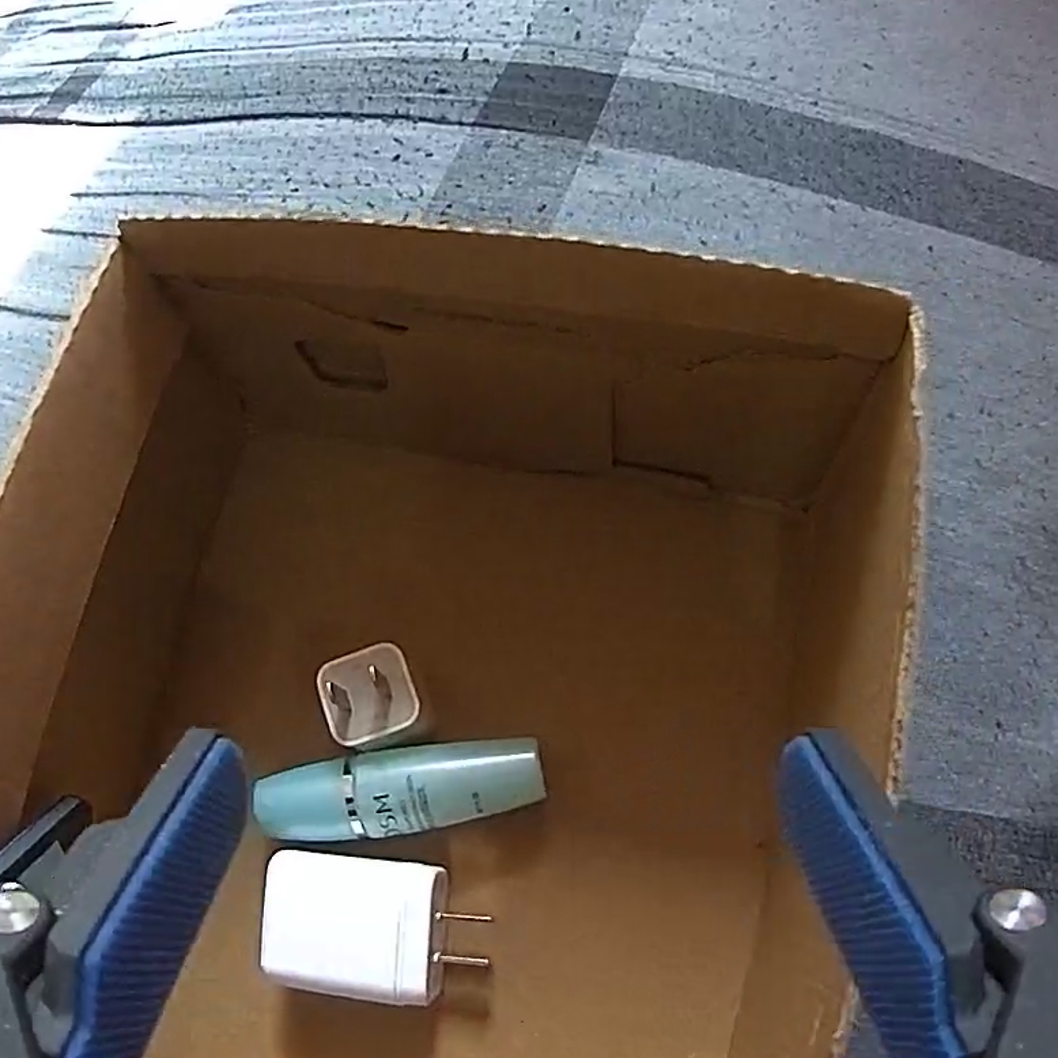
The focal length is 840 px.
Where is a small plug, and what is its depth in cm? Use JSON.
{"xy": [371, 696], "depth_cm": 23.6}
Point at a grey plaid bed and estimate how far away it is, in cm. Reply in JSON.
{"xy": [671, 23], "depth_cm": 38.4}
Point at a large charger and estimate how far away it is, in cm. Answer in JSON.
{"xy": [351, 928], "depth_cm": 21.1}
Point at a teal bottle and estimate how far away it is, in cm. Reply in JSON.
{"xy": [399, 792], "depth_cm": 22.7}
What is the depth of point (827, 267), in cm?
31.7
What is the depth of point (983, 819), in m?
0.232
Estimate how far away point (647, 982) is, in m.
0.223
